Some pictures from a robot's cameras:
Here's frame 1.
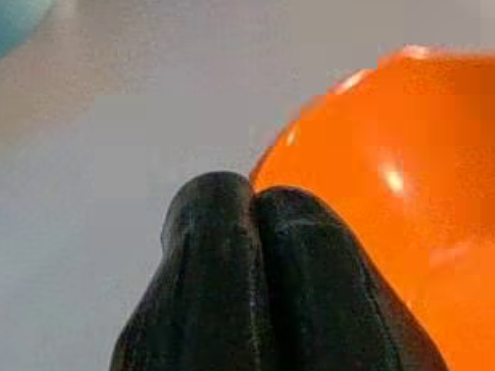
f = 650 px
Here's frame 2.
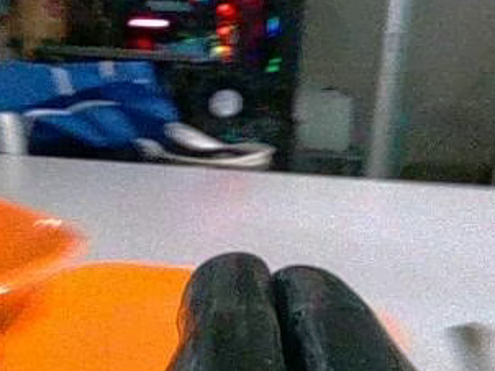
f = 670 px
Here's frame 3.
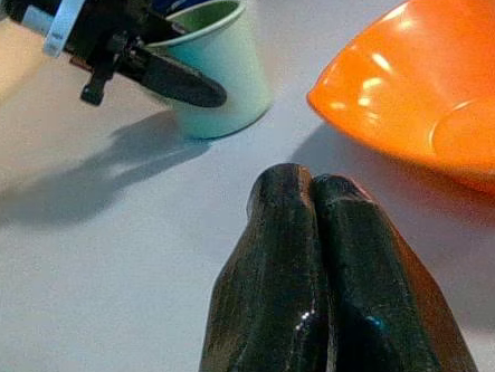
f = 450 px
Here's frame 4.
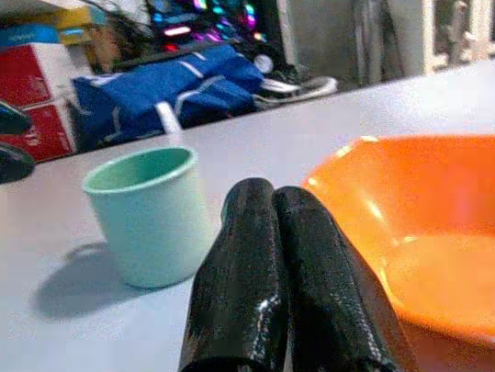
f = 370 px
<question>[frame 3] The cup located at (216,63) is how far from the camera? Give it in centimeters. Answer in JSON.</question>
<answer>{"value_cm": 29.8}</answer>
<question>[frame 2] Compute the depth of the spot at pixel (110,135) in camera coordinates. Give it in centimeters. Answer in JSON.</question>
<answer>{"value_cm": 91.0}</answer>
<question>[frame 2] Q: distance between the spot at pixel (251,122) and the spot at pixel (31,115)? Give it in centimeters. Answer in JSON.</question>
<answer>{"value_cm": 37.5}</answer>
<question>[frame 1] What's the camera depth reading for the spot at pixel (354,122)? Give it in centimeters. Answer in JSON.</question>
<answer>{"value_cm": 24.2}</answer>
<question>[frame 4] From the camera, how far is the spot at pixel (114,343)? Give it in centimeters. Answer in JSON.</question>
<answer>{"value_cm": 21.9}</answer>
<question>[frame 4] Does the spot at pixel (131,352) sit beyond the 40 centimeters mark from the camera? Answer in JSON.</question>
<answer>{"value": false}</answer>
